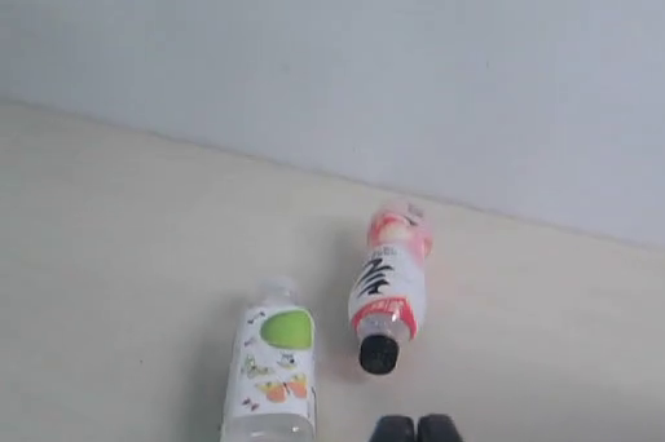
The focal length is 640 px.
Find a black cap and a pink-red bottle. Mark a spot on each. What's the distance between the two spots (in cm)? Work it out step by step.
Black cap: at (378, 349), depth ≈ 49.6 cm
Pink-red bottle: at (386, 304), depth ≈ 51.4 cm
Gap in the image plane ≈ 3.5 cm
Depth gap = 51.4 − 49.6 = 1.8 cm
Total distance = √(gap in the image plane² + depth gap²) = √(3.5² + 1.8²) = 3.9 cm
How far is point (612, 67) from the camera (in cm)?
59.3
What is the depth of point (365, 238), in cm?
69.7
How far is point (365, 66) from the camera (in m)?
0.686
